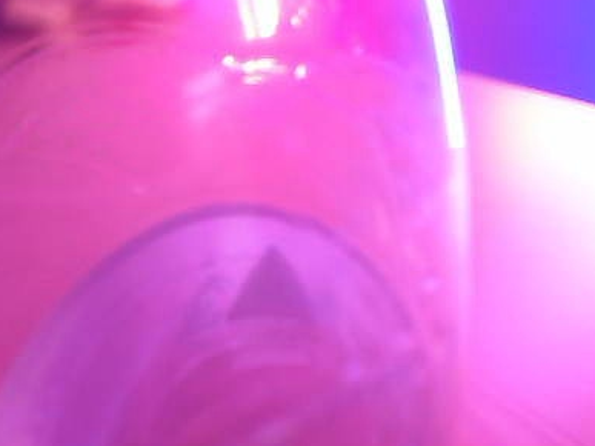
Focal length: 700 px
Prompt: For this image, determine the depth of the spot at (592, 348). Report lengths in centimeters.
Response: Somewhere near 35.4cm.

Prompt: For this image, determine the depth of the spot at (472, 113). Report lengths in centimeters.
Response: Somewhere near 61.4cm.

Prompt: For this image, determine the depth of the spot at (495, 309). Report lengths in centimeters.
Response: Somewhere near 38.6cm.

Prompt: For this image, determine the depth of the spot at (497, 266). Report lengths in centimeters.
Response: Somewhere near 41.9cm.

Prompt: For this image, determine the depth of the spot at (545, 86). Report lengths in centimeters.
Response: Somewhere near 196.5cm.

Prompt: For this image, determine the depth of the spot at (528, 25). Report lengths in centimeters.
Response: Somewhere near 192.1cm.

